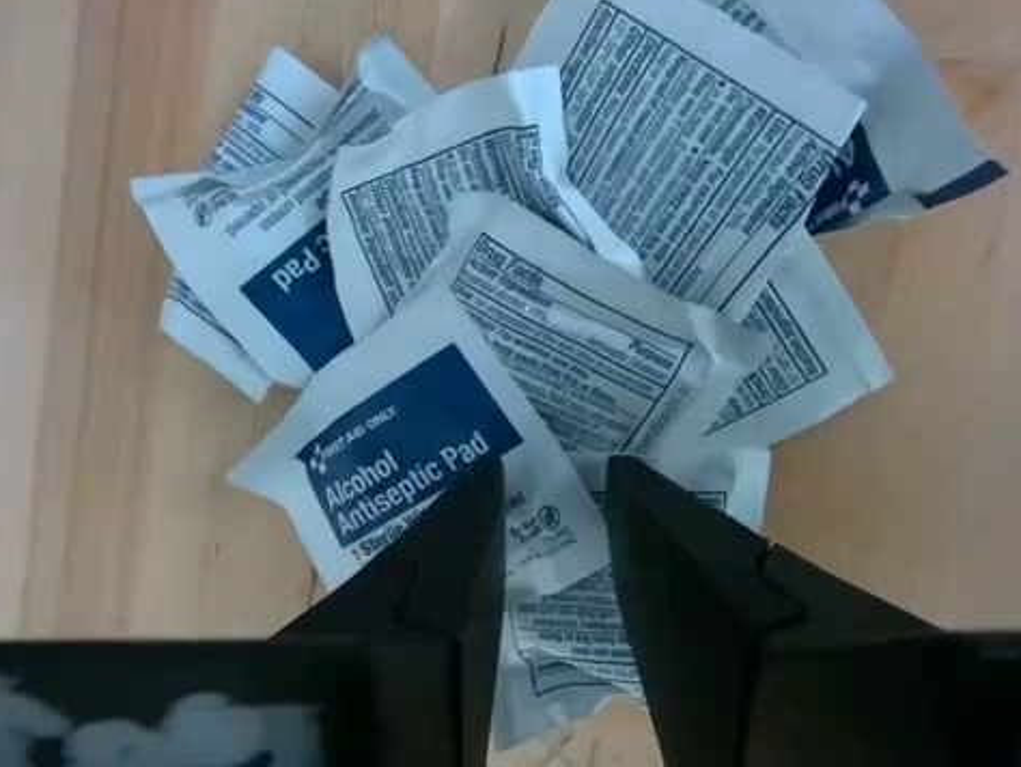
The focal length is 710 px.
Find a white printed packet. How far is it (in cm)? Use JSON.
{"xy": [707, 121], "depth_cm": 9.9}
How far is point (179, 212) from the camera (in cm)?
11.5
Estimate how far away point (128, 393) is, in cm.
13.2
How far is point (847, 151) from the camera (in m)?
0.098
